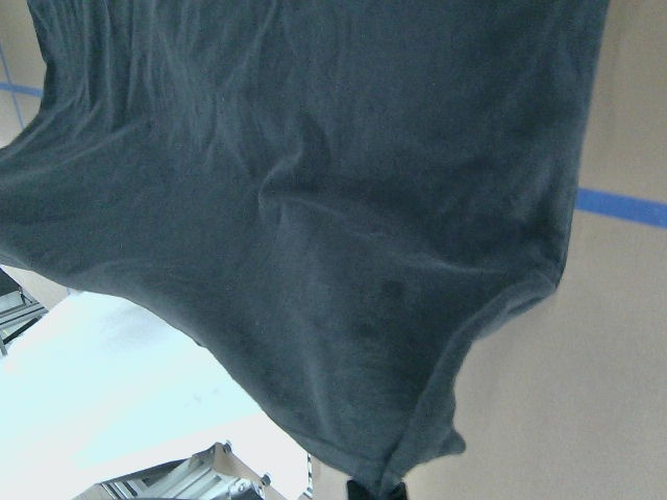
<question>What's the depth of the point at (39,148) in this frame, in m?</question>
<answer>Roughly 0.433 m from the viewpoint.</answer>
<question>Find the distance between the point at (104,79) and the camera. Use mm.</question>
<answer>Close to 414 mm.</answer>
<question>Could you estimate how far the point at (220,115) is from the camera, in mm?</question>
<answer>Close to 311 mm.</answer>
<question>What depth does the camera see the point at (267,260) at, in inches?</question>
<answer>Its depth is about 10.3 in.</answer>
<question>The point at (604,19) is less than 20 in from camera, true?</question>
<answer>Yes</answer>
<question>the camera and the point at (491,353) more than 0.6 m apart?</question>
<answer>No</answer>
